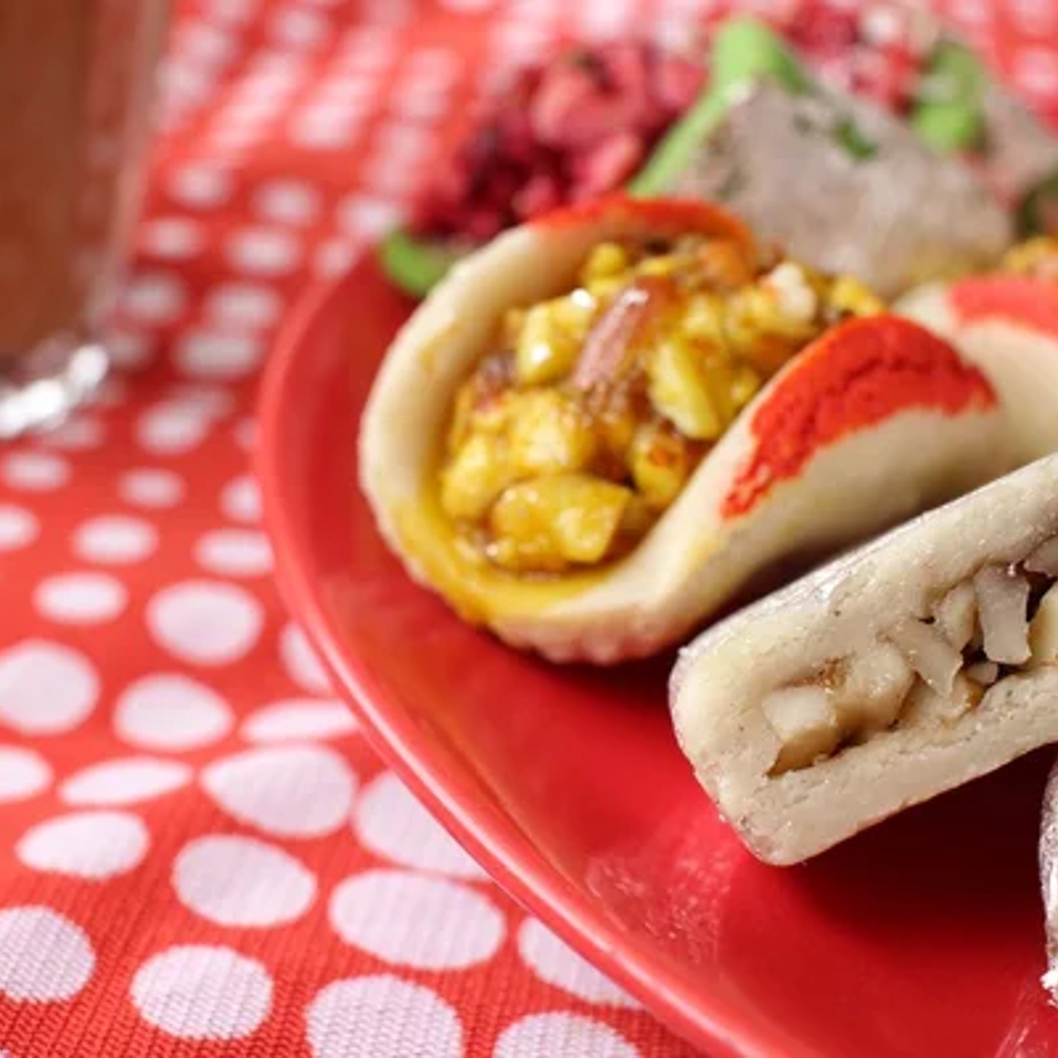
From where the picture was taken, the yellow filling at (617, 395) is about 0.286 metres away.
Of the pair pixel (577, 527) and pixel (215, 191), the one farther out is pixel (215, 191).
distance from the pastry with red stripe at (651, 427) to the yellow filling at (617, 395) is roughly 0.005 metres
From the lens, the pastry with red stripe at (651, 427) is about 0.285 metres away.
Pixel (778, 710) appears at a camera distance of 0.246 metres.
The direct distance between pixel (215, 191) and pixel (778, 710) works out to 0.210 metres.
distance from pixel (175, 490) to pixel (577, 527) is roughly 0.083 metres
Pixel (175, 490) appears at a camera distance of 0.350 metres.
